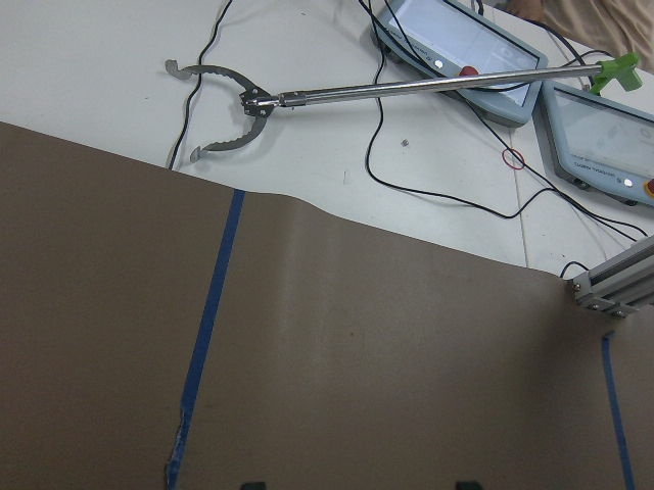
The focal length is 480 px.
Estimate how far from the lens pixel (404, 397) is. [mm] Roughly is fine. Digits only.

396

From the camera, how far is pixel (312, 333)? [mm] Roughly is fine. Digits only.

396

200 millimeters: is pixel (104, 266) farther than that from the camera? Reply YES or NO.

YES.

